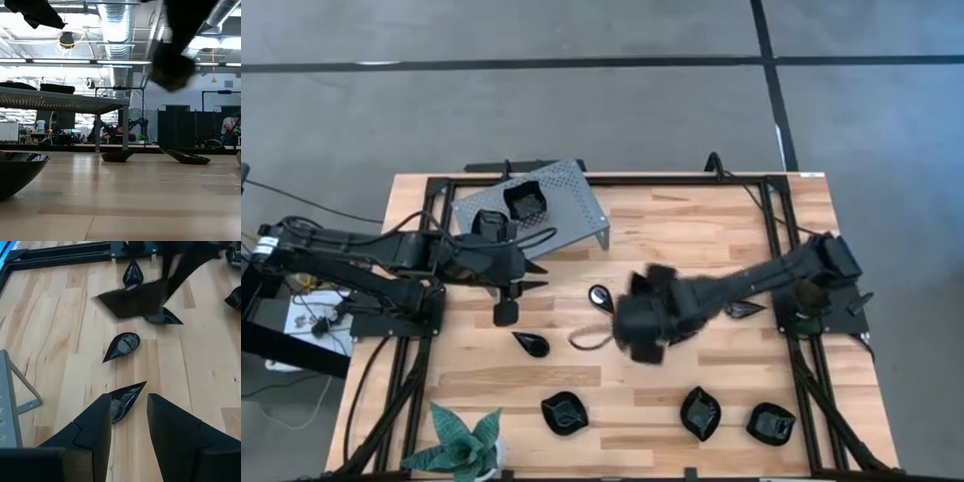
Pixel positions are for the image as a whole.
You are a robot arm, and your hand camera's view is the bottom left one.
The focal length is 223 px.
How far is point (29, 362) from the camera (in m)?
0.444
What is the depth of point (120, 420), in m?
0.350
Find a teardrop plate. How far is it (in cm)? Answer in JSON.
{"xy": [125, 402], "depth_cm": 34.9}
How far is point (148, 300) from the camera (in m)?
0.262
